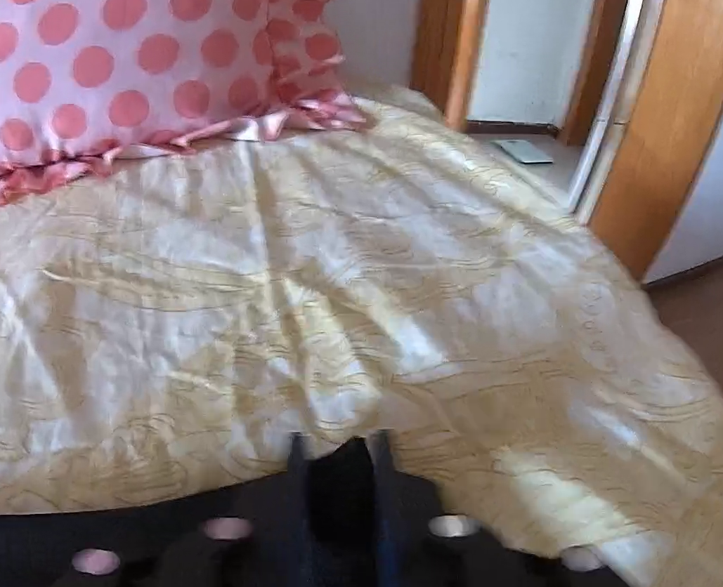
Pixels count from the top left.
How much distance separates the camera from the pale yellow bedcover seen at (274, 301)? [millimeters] Roughly 169 mm.
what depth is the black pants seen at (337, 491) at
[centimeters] Roughly 10.9 cm.
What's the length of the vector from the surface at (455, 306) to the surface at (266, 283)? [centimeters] Roughly 7.8 cm.
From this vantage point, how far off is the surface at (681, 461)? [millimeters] Roughly 127 mm.
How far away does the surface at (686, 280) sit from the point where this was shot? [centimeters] Roughly 149.6 cm.
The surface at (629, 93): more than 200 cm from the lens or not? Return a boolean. False
